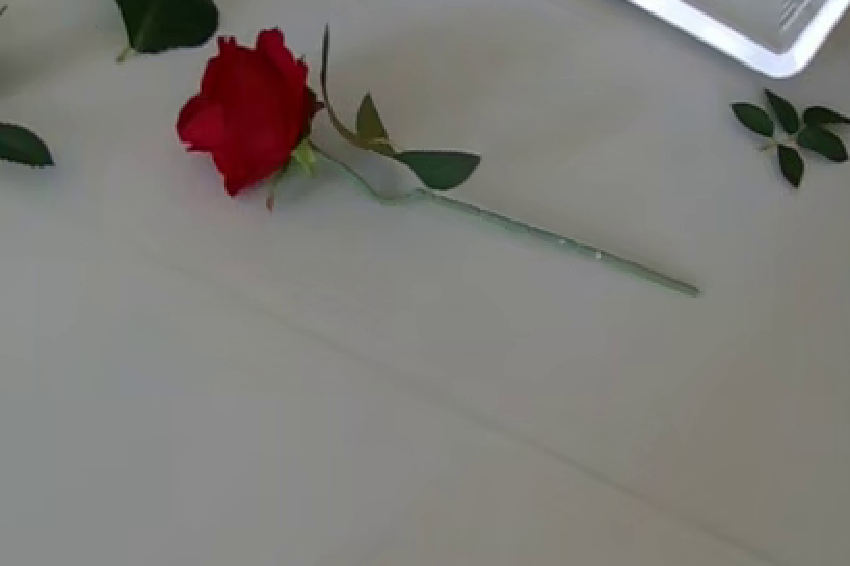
I want to know how far the red rose at column 250, row 115 is from the camera. In cm, please.
Close to 43.1 centimetres.
Would the red rose at column 250, row 115 go between two walls 4 centimetres apart? Yes or no?
no
